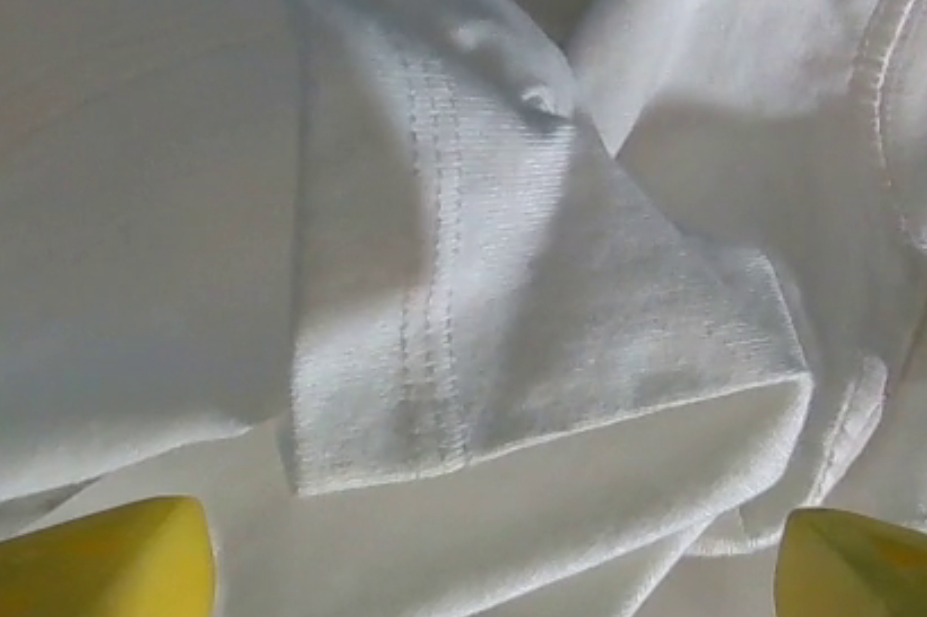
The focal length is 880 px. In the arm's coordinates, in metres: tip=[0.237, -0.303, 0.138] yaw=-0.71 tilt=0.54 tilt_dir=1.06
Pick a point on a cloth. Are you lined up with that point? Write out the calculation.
Cloth: pixel (496, 322)
Where the gripper would land: (519, 484)
Offset right in the image ≈ -0.003 m
Offset up in the image ≈ 0.023 m
Image right, in the arm's axes = (cos(yaw), sin(yaw)) = (cos(-0.71), sin(-0.71)) = (0.758, -0.652)
Image up, in the arm's axes = (-sin(yaw), cos(yaw)) = (0.652, 0.758)
Move = offset right × image right + offset up × image up = -0.003 × (0.758, -0.652) + 0.023 × (0.652, 0.758) = (0.013, 0.019) m
Goal = tip + move = (0.237, -0.303) + (0.013, 0.019) = (0.250, -0.284) m
Distance to move = √(0.013² + 0.019²) = 0.023 m
Lined up (within 0.02 m)? 0.023 ≥ 0.02, so no
